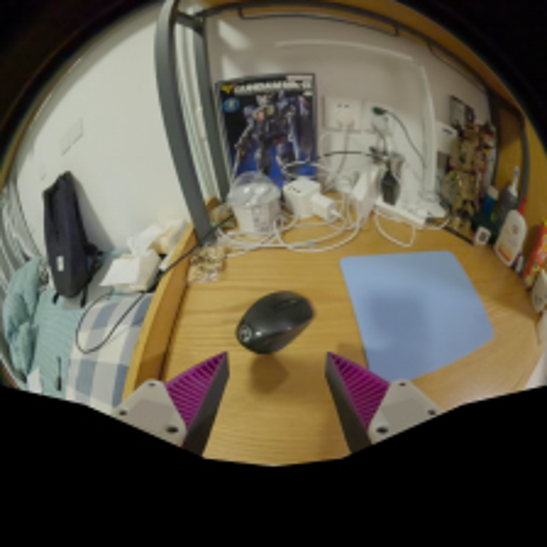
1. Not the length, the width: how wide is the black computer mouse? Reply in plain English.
To fit around the black computer mouse, the fingers should spread 5.8 centimeters.
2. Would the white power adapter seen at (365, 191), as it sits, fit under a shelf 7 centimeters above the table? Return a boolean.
False
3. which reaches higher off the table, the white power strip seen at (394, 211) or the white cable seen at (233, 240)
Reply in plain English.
The one that's taller is the white power strip.
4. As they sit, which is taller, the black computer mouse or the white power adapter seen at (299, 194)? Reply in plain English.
Of the black computer mouse and the white power adapter seen at (299, 194), the white power adapter is taller.
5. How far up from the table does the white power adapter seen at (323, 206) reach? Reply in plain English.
In this pose, the height of the white power adapter seen at (323, 206) is 4.8 centimeters.
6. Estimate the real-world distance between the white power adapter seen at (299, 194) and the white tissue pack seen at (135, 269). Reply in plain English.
The segment joining the white power adapter seen at (299, 194) and the white tissue pack seen at (135, 269) has a length of 40.8 centimeters.
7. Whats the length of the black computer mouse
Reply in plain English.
The estimate for the length of the black computer mouse is 8.6 centimeters.
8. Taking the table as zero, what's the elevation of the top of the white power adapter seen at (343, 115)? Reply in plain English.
Measured up from the table, the highest point of the white power adapter seen at (343, 115) is at 21.9 centimeters.
